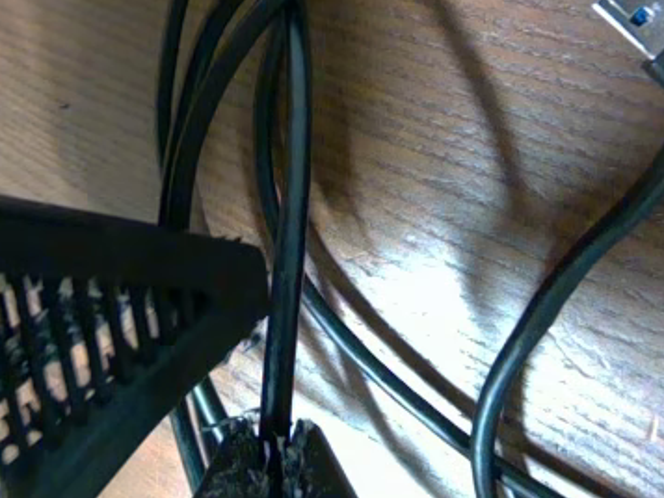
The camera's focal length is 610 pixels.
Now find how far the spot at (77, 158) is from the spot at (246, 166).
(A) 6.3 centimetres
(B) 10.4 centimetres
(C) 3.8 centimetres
(A) 6.3 centimetres

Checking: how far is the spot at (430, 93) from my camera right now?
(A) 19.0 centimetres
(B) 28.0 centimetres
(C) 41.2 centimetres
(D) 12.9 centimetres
(D) 12.9 centimetres

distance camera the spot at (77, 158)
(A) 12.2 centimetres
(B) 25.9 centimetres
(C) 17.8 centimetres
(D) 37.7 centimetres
(C) 17.8 centimetres

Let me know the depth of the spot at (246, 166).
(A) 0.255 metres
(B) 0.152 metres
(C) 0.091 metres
(B) 0.152 metres

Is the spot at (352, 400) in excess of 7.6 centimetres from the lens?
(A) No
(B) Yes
(B) Yes

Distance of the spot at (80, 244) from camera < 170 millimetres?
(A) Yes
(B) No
(A) Yes

